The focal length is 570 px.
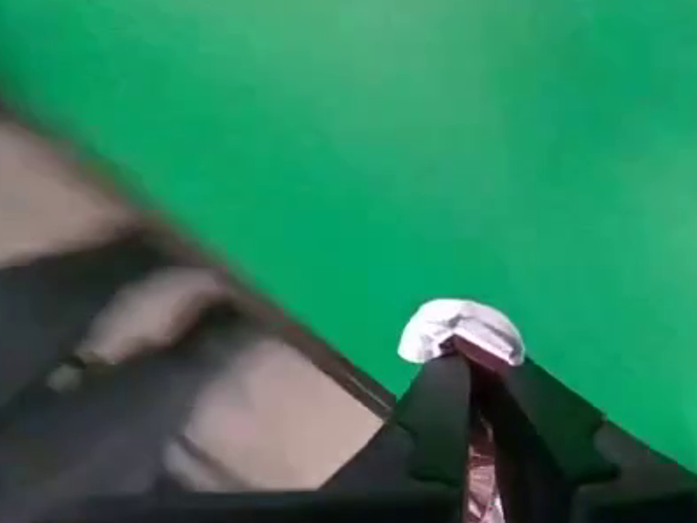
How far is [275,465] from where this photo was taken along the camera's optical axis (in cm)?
29.1

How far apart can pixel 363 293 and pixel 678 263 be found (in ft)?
0.39

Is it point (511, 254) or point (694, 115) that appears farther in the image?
point (511, 254)

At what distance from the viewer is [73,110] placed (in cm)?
24.4

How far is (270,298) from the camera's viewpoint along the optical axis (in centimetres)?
25.3

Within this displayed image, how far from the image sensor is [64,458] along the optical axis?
0.28 metres

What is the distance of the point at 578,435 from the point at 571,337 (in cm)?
14.9

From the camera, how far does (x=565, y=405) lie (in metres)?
0.07

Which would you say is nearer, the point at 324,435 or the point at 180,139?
the point at 180,139

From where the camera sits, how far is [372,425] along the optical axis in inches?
10.46

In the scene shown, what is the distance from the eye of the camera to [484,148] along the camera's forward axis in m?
0.18

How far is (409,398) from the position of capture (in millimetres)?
83

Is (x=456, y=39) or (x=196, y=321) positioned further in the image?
(x=196, y=321)

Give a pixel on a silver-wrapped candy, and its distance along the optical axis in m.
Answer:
(462,330), 0.098 m

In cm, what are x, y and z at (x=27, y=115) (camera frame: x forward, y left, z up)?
(25.6, 13.0, 6.0)

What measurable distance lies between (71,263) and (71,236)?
13 millimetres

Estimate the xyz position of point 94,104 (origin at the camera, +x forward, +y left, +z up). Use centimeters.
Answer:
(24.0, 9.7, 6.1)

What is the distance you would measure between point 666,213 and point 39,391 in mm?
279
